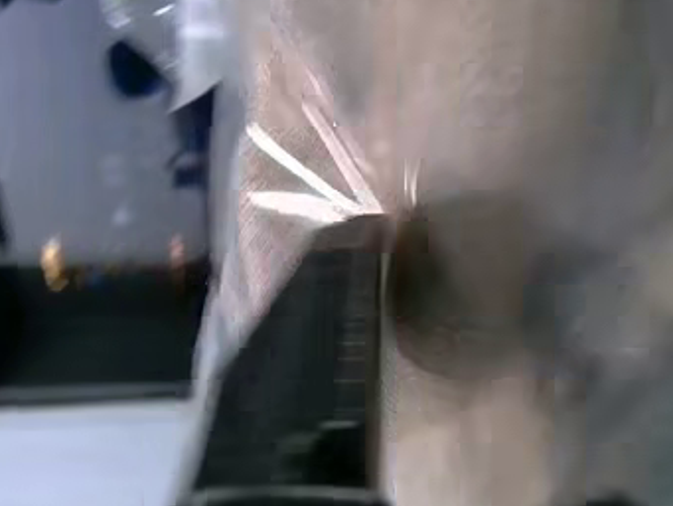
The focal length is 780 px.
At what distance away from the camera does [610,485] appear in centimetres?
12.5

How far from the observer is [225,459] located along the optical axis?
74 millimetres

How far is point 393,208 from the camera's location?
0.103 metres

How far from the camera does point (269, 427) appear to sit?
77 millimetres

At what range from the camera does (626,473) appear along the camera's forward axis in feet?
0.413

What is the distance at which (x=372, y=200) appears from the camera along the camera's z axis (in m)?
0.106

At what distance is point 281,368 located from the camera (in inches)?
3.21

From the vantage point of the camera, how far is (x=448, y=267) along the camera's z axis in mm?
104
